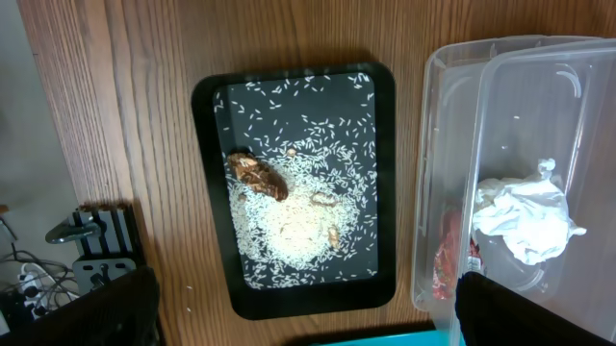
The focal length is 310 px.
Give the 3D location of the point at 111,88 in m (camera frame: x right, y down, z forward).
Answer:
(-0.196, -0.085, 0.307)

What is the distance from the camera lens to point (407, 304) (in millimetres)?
411

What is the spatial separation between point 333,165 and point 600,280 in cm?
31.1

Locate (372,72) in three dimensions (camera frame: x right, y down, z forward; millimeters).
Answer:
(63, -102, 312)

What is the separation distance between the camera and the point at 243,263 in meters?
0.376

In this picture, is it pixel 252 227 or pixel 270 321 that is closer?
pixel 252 227

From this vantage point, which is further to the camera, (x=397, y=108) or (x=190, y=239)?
(x=190, y=239)

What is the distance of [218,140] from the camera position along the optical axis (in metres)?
0.327

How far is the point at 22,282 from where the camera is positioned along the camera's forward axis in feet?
3.556

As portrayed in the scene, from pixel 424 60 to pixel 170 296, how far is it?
1.321 feet

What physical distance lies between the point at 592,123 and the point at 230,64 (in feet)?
1.277

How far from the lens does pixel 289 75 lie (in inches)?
12.16

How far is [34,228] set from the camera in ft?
3.413

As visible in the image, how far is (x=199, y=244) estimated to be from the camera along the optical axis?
1.205 feet

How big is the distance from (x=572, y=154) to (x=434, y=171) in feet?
0.520

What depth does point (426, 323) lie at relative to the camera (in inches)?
16.69

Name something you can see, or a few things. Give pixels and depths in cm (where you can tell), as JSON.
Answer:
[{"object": "clear bin", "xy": [452, 173]}, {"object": "black tray", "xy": [217, 107], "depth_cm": 31.6}, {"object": "small stand", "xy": [91, 241], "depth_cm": 33.8}]
